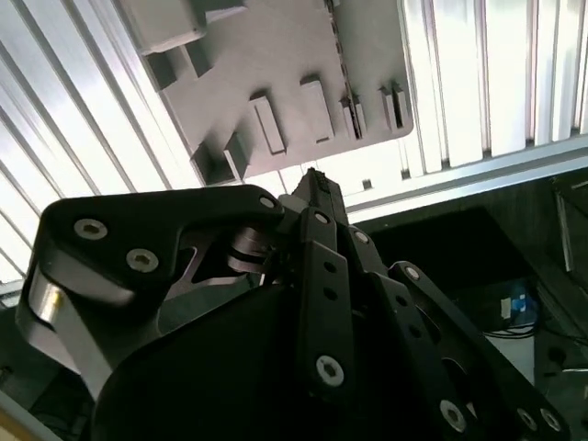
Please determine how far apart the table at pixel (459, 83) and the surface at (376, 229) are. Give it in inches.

Approx. 42.3 in

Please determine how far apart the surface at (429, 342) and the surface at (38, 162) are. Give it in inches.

Approx. 16.6 in

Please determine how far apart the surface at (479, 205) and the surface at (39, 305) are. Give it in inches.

Approx. 55.1 in

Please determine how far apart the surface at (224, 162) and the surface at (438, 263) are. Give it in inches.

Approx. 38.9 in

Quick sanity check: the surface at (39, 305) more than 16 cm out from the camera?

No

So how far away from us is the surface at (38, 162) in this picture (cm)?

Approx. 37.3 cm

